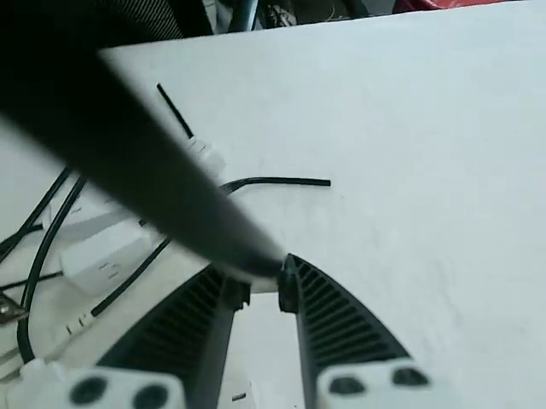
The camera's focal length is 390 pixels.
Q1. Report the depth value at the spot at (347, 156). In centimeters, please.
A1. 28.6 cm

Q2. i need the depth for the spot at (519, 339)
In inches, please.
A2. 8.0 in

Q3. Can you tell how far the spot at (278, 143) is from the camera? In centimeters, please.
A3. 29.9 cm

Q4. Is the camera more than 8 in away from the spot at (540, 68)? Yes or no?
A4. yes

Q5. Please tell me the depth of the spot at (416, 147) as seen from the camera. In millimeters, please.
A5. 286 mm

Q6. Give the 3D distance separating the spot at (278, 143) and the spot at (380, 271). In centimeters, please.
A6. 12.4 cm

